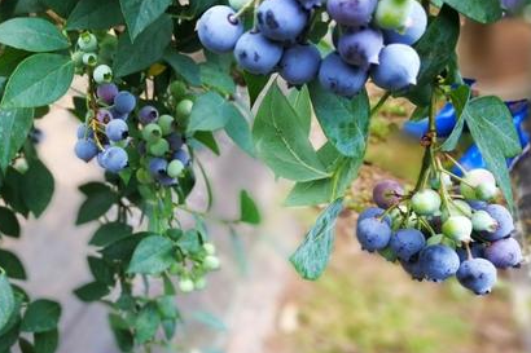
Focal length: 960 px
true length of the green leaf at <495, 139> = 1.8 inches
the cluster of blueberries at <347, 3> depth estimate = 11.4 inches
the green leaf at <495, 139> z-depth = 14.6 inches
